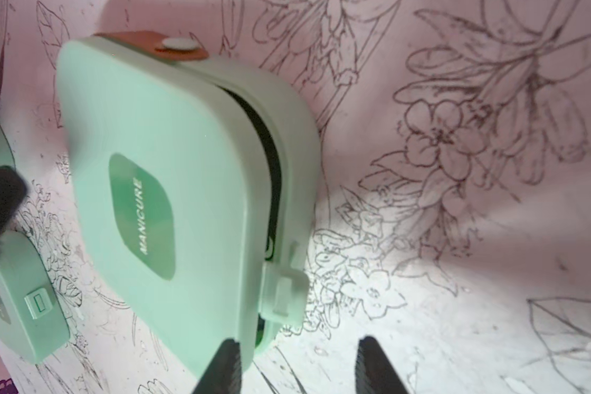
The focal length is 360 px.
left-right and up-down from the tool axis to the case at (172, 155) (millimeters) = 39 left and 40 up
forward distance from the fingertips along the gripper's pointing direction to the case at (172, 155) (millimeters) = 34
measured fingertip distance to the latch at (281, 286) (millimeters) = 19
